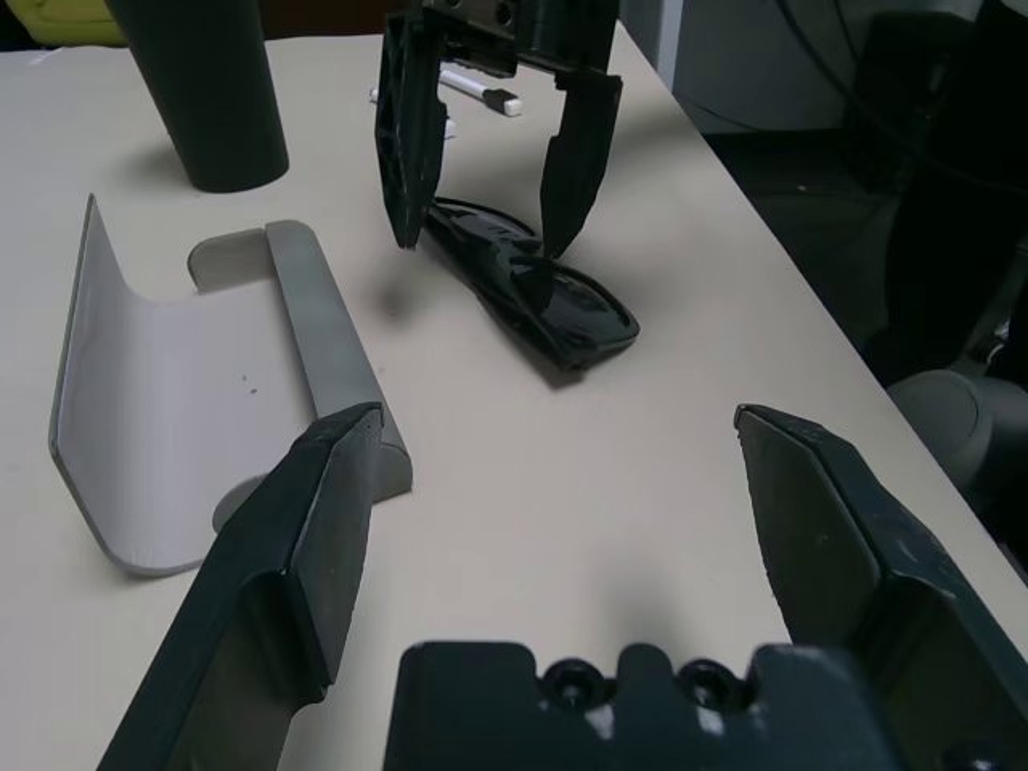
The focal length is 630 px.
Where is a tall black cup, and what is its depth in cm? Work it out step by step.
Location: (198, 48)
Edge pixels: (155, 99), (270, 76)
Apparent size = sqrt((270 - 155)**2 + (99 - 76)**2) = 117 px
True size ~ 6.2 cm
Distance = focal length * true size / apparent size = 630 * 6.2 / 117 = 33.4 cm
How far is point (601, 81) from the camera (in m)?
0.237
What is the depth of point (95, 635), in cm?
16.6
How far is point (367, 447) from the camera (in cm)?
11.4
